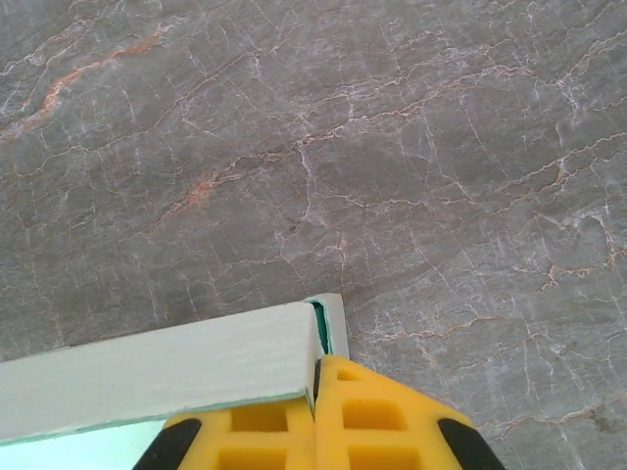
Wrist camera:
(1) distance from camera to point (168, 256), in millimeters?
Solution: around 213 millimeters
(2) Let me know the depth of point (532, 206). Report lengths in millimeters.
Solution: around 200 millimeters
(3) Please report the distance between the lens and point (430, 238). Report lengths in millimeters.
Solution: around 203 millimeters
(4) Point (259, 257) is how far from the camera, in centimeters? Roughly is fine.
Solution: around 21 centimeters
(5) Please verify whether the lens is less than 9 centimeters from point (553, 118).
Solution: nope
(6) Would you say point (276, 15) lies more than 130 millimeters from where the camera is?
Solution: yep
